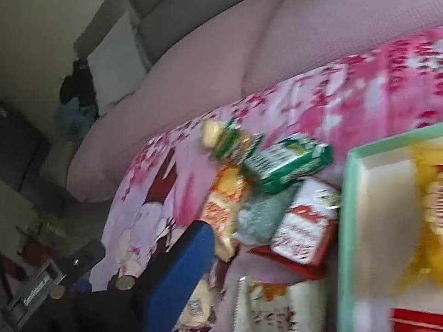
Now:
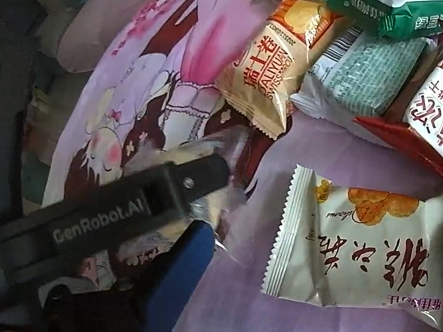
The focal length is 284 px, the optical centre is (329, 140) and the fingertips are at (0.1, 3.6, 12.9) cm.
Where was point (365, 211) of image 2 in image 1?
[267, 295]
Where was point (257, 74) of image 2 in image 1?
[210, 225]
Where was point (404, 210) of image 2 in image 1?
[282, 292]
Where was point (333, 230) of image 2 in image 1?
[256, 306]
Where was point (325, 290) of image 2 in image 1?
out of view
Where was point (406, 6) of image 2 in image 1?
[271, 175]
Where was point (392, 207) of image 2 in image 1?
[277, 291]
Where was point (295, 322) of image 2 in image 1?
out of view
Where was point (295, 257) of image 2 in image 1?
[246, 323]
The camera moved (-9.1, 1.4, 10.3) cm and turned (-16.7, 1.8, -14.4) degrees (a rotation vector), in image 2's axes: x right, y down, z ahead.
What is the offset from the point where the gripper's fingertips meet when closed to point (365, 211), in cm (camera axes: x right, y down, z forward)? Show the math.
Same point in image 1: (267, 295)
Lens distortion: too large to triangulate
Depth ≈ 11.9 cm
Right of the camera = (x - centre x) · depth / focal length = (365 - 329) · 11.9 / 284 = 1.5 cm
Down from the camera = (y - centre y) · depth / focal length = (211 - 140) · 11.9 / 284 = 3.0 cm
Offset = (right, down, depth) - fingertips = (1.5, 3.0, 11.9) - (0.1, 3.6, 12.9) = (1.4, -0.6, -1.0) cm
Between the fingers? yes
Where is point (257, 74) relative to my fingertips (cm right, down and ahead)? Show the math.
Same point in image 1: (210, 225)
Lens distortion: too large to triangulate
Depth ≈ 15.3 cm
Right of the camera ≈ -4.1 cm
Down from the camera ≈ -3.7 cm
Offset = (right, down, depth) - fingertips = (-4.1, -3.7, 15.3) - (0.1, 3.6, 12.9) = (-4.2, -7.3, 2.4) cm
Between the fingers? no
